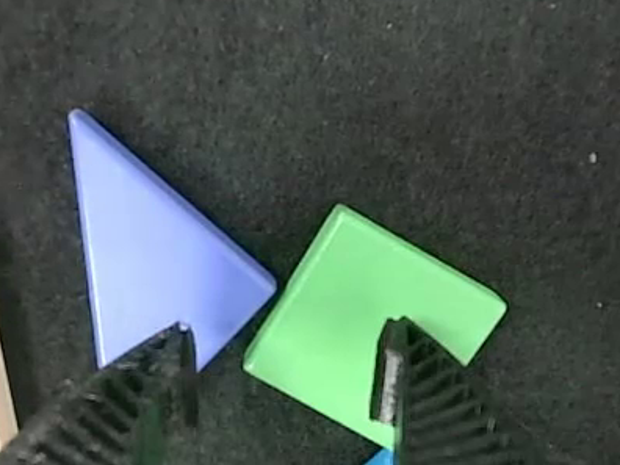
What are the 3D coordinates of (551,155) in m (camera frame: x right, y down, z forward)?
(0.043, -0.014, 0.131)

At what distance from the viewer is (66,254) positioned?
0.134 meters

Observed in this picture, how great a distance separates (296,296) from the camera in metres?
0.127

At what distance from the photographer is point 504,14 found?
126mm

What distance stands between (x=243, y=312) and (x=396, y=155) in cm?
4.0

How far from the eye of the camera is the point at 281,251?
0.134 m

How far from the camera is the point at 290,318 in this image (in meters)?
0.128

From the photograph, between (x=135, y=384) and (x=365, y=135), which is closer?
(x=135, y=384)

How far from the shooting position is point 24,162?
129 mm

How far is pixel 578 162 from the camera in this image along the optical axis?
0.132m

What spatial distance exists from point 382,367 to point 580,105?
2.29 inches

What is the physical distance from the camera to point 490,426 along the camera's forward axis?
0.101 metres

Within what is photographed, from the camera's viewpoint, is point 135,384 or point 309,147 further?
point 309,147

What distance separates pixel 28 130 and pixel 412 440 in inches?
3.41

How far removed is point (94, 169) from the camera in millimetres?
121

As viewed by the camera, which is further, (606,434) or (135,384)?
(606,434)

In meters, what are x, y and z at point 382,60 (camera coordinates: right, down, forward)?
(0.013, -0.030, 0.127)

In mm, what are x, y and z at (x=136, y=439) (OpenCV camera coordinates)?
(-24, 29, 96)
